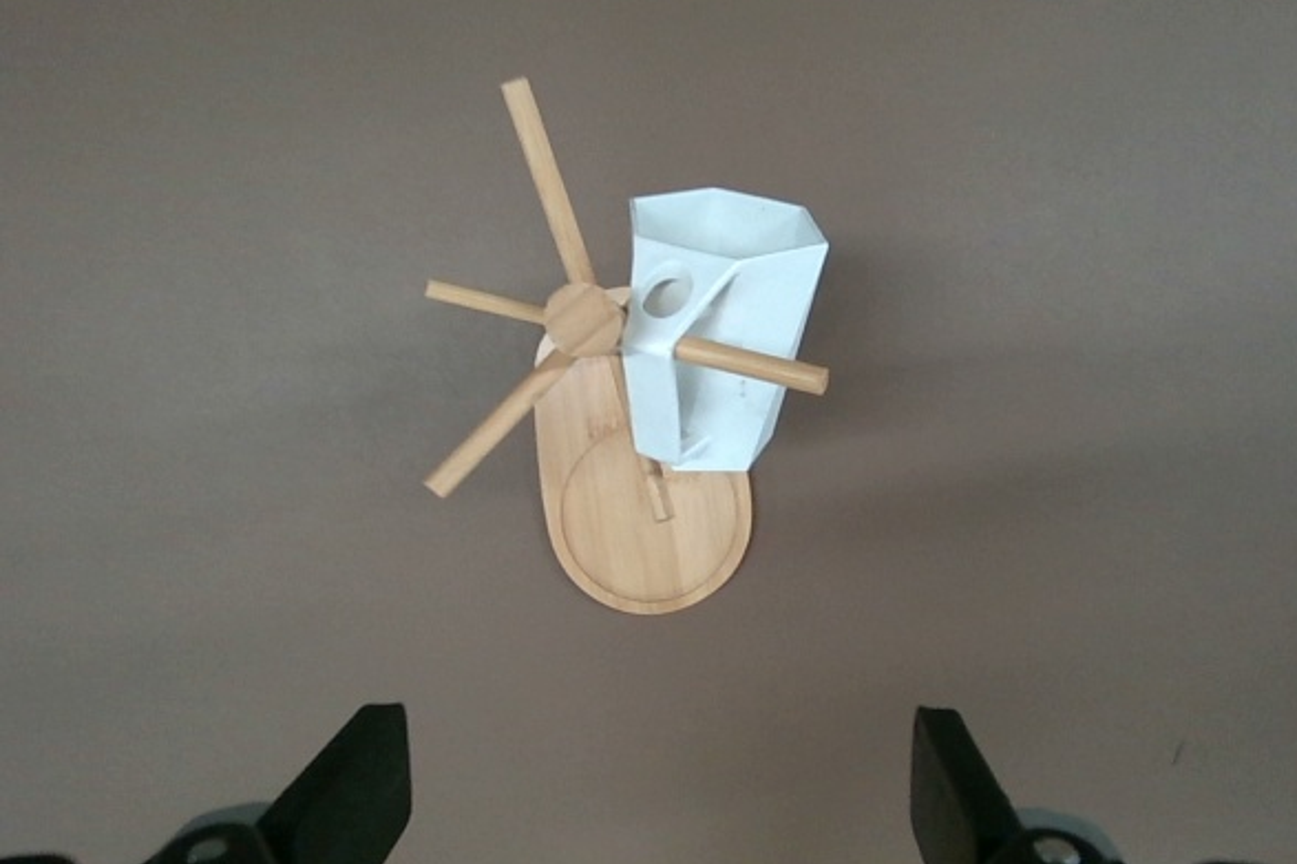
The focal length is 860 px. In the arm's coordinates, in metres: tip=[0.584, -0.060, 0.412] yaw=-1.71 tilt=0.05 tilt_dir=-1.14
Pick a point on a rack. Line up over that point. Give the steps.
Rack: pixel (650, 542)
Where the gripper would land: (672, 493)
Error right in the picture ≈ -0.015 m
Error up in the picture ≈ -0.033 m
Picture right, in the arm's axes = (cos(yaw), sin(yaw)) = (cos(-1.71), sin(-1.71)) = (-0.139, -0.990)
Picture up, in the arm's axes = (-sin(yaw), cos(yaw)) = (0.990, -0.139)
Move = error right · picture right + error up · picture up = -0.015 · (-0.139, -0.990) + (-0.033) · (0.990, -0.139) = (-0.031, 0.019) m
Goal = tip + move = (0.584, -0.060) + (-0.031, 0.019) = (0.553, -0.041) m
Distance to move = √((-0.031)² + 0.019²) = 0.036 m
Lined up to begin with (within 0.02 m)? 0.036 ≥ 0.02, so no
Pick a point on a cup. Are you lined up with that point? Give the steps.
Cup: pixel (739, 259)
Where the gripper would land: (672, 493)
Error right in the picture ≈ 0.029 m
Error up in the picture ≈ 0.119 m
Picture right, in the arm's axes = (cos(yaw), sin(yaw)) = (cos(-1.71), sin(-1.71)) = (-0.139, -0.990)
Picture up, in the arm's axes = (-sin(yaw), cos(yaw)) = (0.990, -0.139)
Move = error right · picture right + error up · picture up = 0.029 · (-0.139, -0.990) + 0.119 · (0.990, -0.139) = (0.114, -0.045) m
Goal = tip + move = (0.584, -0.060) + (0.114, -0.045) = (0.698, -0.105) m
Distance to move = √(0.114² + (-0.045)²) = 0.123 m
Lined up (within 0.02 m)? 0.123 ≥ 0.02, so no
